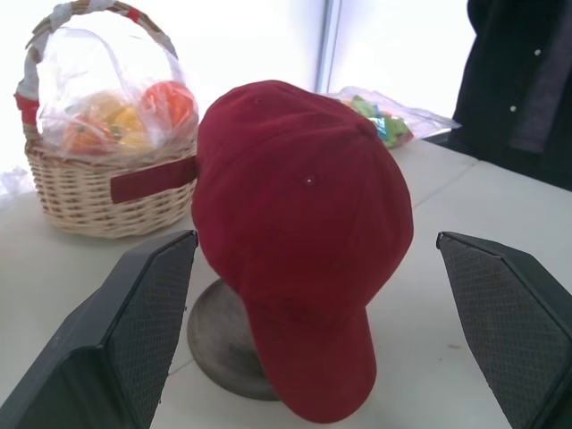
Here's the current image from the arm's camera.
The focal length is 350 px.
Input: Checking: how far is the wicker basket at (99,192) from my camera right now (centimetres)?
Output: 38 centimetres
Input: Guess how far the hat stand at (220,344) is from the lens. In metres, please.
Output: 0.29 metres
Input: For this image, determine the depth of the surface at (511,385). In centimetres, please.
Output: 7 centimetres
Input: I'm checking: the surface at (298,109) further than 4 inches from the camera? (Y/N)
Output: Y
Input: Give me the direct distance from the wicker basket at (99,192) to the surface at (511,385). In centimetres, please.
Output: 40 centimetres
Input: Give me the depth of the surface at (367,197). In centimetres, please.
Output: 18 centimetres
